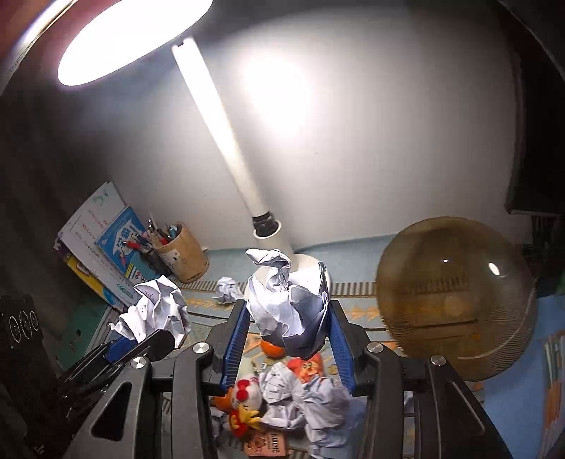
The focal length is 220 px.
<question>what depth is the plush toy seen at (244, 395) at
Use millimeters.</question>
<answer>216 mm.</answer>
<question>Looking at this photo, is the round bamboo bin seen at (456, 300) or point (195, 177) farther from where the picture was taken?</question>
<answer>Point (195, 177).</answer>
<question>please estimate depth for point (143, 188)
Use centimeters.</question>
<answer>43.5 cm.</answer>
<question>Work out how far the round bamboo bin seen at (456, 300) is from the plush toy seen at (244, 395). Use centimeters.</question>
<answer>34.7 cm.</answer>
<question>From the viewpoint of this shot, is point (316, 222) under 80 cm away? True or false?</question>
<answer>True.</answer>
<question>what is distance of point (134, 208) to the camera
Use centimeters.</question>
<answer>49.7 cm.</answer>
